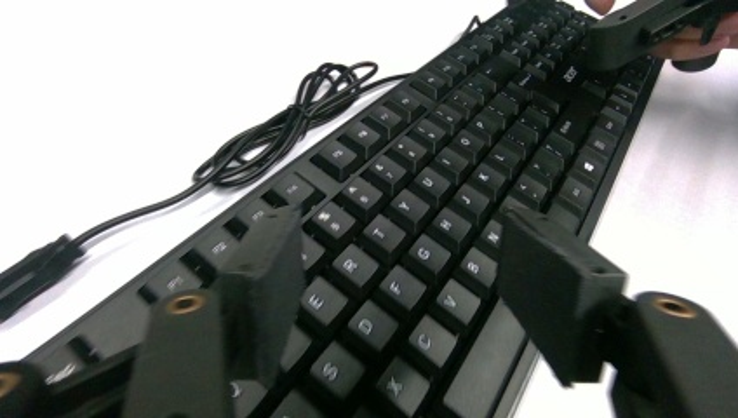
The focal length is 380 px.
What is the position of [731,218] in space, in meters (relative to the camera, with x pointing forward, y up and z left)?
(0.217, -0.006, -0.212)

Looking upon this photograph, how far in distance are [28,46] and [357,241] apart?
0.23 meters

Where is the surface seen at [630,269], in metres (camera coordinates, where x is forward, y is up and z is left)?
(0.183, -0.030, -0.129)

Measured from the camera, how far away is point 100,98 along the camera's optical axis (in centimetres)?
20.1

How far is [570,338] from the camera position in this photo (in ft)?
0.23

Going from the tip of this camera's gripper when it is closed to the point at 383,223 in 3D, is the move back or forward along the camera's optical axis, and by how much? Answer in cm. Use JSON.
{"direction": "forward", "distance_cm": 4.2}

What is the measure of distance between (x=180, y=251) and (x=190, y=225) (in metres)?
0.03

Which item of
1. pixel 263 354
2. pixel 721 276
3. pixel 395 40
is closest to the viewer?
pixel 263 354

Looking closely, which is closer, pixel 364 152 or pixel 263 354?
pixel 263 354

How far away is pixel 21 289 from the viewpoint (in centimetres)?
13.0

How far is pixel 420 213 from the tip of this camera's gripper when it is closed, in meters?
0.05

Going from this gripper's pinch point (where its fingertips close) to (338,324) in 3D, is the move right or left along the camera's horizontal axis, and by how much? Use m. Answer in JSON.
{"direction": "left", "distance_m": 0.021}

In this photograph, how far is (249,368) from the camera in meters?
0.07

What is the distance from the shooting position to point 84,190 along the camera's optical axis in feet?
0.54

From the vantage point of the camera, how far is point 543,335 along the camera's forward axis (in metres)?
0.08

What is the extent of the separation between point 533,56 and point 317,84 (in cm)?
15.7

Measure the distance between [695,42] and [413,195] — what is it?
0.22 metres

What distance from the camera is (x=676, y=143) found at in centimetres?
25.5

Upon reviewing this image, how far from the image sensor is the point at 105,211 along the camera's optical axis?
161 millimetres

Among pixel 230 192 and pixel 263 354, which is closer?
pixel 263 354

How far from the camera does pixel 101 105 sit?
0.20m

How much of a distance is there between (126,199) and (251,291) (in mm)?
134

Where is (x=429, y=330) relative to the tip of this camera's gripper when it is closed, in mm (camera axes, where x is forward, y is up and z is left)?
(19, -36, -11)

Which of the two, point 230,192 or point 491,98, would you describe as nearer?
point 230,192

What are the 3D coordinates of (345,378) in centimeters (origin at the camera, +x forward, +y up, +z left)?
(11.7, -5.3, 0.7)

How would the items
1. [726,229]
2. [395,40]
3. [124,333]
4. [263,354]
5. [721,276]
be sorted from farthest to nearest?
[395,40], [726,229], [721,276], [124,333], [263,354]
